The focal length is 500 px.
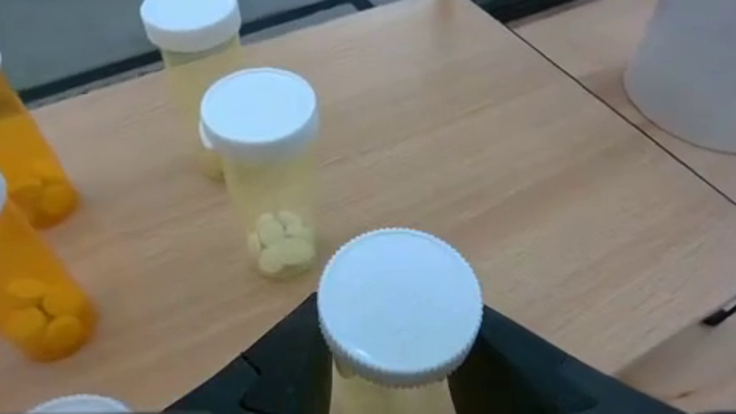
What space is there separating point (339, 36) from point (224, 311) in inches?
5.82

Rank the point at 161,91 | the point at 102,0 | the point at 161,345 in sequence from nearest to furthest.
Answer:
the point at 161,345 → the point at 161,91 → the point at 102,0

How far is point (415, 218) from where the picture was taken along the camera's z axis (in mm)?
174

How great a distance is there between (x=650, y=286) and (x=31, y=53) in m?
2.00

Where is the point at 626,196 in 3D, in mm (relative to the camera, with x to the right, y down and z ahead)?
(92, -3, 184)

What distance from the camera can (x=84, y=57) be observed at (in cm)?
163.8

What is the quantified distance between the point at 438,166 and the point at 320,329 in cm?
11.7

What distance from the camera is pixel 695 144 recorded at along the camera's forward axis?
0.27 m

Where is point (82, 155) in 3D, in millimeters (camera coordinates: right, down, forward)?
(-109, -20, 185)

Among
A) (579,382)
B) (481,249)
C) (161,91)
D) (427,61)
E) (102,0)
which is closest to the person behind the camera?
(579,382)

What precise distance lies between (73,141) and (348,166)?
10.8cm

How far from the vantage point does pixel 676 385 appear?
188 mm

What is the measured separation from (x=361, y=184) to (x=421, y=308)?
0.338ft

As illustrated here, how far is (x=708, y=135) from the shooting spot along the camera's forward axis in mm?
267

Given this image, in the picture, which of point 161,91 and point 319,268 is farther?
point 161,91

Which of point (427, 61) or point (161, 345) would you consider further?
point (427, 61)

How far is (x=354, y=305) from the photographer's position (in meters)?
0.08

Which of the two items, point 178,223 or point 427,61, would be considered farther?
point 427,61

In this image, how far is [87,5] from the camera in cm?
183.7

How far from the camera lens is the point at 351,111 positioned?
20.7cm

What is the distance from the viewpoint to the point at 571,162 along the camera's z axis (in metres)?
0.19

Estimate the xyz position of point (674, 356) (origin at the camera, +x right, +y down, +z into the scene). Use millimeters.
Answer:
(118, 58, 196)

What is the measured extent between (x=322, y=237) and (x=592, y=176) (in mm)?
103
